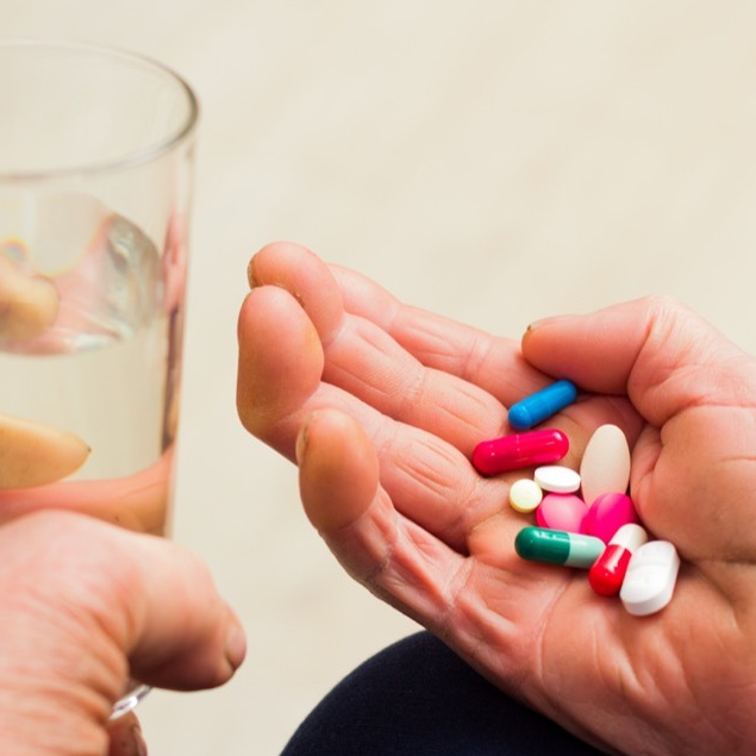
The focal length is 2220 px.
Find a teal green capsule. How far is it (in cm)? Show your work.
Position in the image: (560, 548)
Endpoints: (517, 542), (600, 553)
Span in the image = sqrt((600 - 517)**2 + (553 - 542)**2) = 84 px
Actual span ~ 1.8 cm
Distance = focal length * actual span / span in the image = 2220 * 1.8 / 84 = 47.6 cm
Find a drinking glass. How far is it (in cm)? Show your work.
Position in the image: (31, 269)
Endpoints: (7, 41), (114, 713)
Span in the image = sqrt((114 - 7)**2 + (713 - 41)**2) = 680 px
Actual span ~ 11.3 cm
Distance = focal length * actual span / span in the image = 2220 * 11.3 / 680 = 36.9 cm
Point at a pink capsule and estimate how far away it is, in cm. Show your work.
Position in the image: (519, 451)
Endpoints: (470, 460), (567, 442)
Span in the image = sqrt((567 - 470)**2 + (460 - 442)**2) = 99 px
Actual span ~ 2.2 cm
Distance = focal length * actual span / span in the image = 2220 * 2.2 / 99 = 49.3 cm
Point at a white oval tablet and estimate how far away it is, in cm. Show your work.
Position in the image: (605, 463)
Endpoints: (591, 504), (614, 425)
Span in the image = sqrt((614 - 591)**2 + (504 - 425)**2) = 82 px
Actual span ~ 1.8 cm
Distance = focal length * actual span / span in the image = 2220 * 1.8 / 82 = 48.7 cm
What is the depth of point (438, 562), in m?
0.481
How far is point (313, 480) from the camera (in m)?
0.433
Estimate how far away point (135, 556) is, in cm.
37.6
